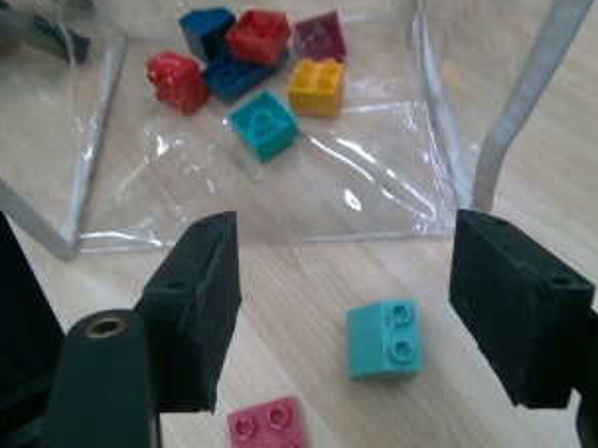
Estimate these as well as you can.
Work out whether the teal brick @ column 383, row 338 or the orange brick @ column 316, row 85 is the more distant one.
the orange brick

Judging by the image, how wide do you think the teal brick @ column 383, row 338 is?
approx. 3.4 cm

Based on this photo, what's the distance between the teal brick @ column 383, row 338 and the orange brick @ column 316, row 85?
approx. 16.4 cm

